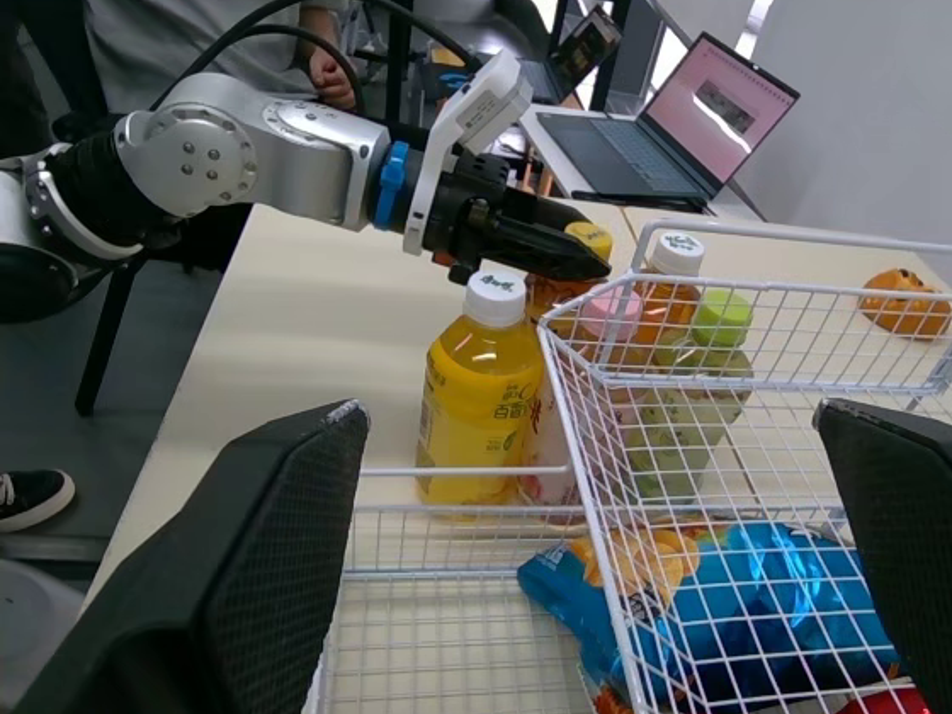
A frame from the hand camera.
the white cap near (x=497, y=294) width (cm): 2.7
